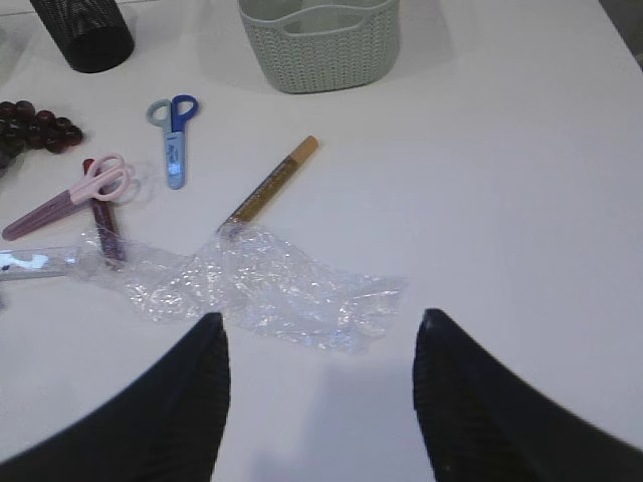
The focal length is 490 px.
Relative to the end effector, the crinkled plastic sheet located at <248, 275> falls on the left.
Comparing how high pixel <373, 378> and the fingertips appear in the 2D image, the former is lower.
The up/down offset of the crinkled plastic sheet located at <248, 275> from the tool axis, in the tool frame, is 128 mm down.
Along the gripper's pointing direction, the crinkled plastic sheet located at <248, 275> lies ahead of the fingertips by 242 mm.
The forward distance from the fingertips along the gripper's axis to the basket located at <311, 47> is 381 mm.
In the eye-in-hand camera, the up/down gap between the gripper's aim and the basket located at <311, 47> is 31 mm up.
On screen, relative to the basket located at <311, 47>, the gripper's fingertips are lower.
